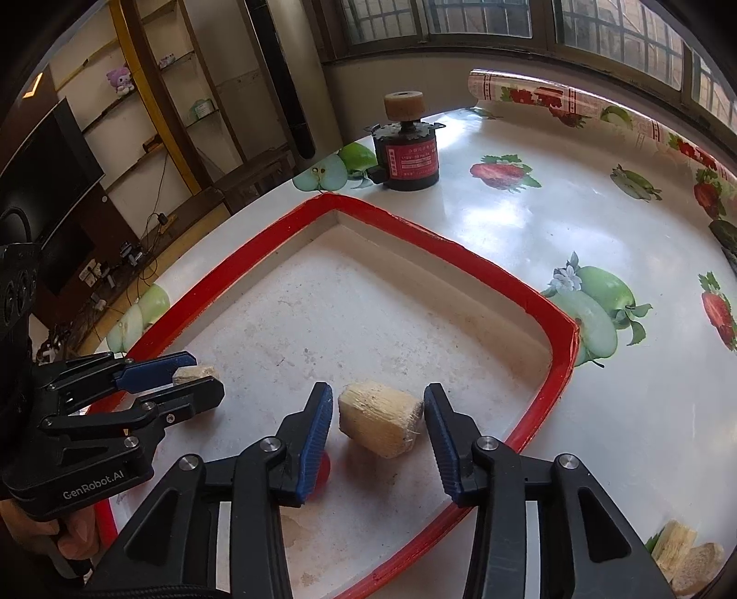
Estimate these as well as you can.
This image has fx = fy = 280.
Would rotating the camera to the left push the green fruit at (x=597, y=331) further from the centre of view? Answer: yes
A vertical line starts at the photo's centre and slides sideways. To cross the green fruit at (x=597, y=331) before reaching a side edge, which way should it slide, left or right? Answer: right
